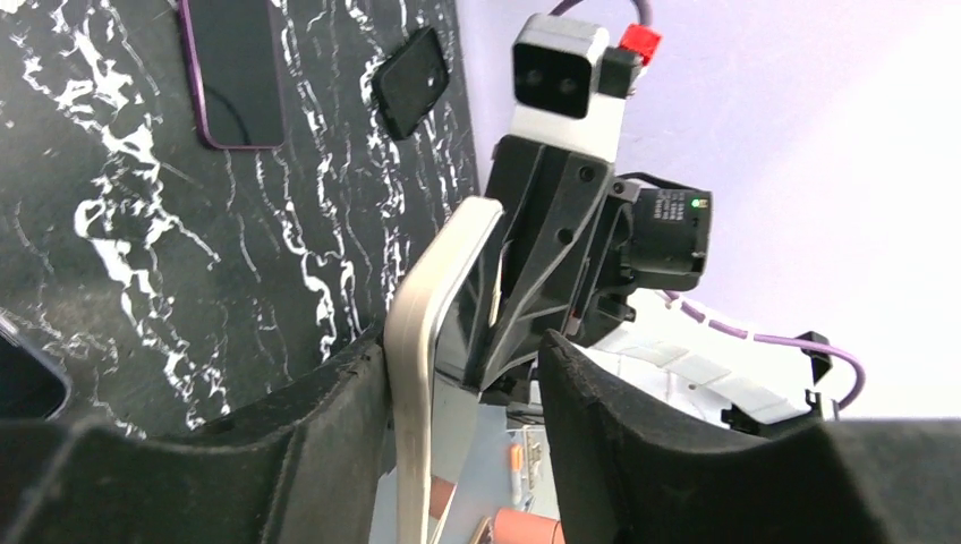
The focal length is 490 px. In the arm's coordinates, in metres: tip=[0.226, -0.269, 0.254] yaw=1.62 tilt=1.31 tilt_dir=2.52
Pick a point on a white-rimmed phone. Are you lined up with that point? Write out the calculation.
White-rimmed phone: at (442, 314)
Where the gripper would land if it went straight down: (29, 308)
Offset right in the picture ≈ -0.024 m, ignoring height (the point only appears right of the landing spot because of the viewpoint)
Offset up in the picture ≈ 0.008 m
Picture right, in the arm's axes = (cos(yaw), sin(yaw)) = (cos(1.62), sin(1.62)) = (-0.049, 0.999)
Picture up, in the arm's axes = (-sin(yaw), cos(yaw)) = (-0.999, -0.049)
Move = offset right × picture right + offset up × picture up = -0.024 × (-0.049, 0.999) + 0.008 × (-0.999, -0.049) = (-0.007, -0.024) m
New position = tip + move = (0.226, -0.269) + (-0.007, -0.024) = (0.219, -0.293) m
Length of the move = √((-0.007)² + (-0.024)²) = 0.025 m
Lined up (within 0.02 m)? 0.025 ≥ 0.02, so no
